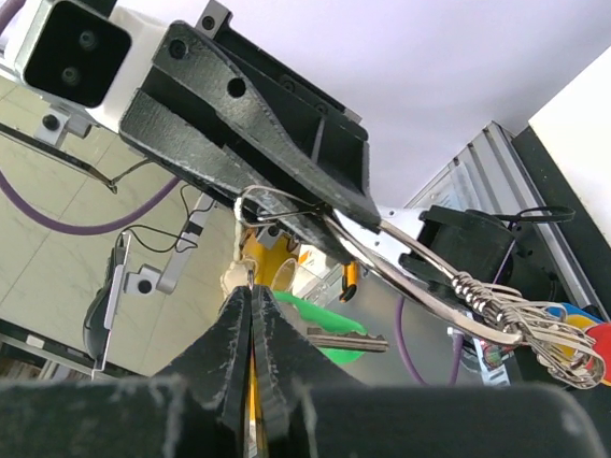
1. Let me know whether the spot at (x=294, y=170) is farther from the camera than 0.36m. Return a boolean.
false
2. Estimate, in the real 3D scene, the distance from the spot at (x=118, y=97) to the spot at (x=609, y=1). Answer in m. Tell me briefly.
0.603m
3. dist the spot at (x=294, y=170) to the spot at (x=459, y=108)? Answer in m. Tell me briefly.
approx 0.593m
